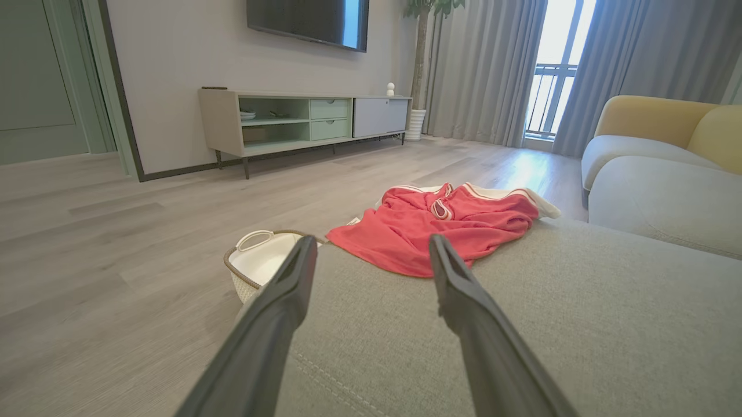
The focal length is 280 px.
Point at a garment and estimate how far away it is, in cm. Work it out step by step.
Pixel: (483, 218)
Opposite edges: (327, 237), (532, 223)
Span in pixels = √((532 - 327)² + (237 - 223)²) = 205 px
Actual span ≈ 29.2 cm
Depth = focal length · actual span / span in pixels = 280 · 29.2 / 205 = 39.9 cm
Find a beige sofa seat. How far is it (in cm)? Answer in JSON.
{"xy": [665, 200], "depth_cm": 67.9}
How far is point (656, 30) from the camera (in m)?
2.492
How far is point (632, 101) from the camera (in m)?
2.169
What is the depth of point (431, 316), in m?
0.265
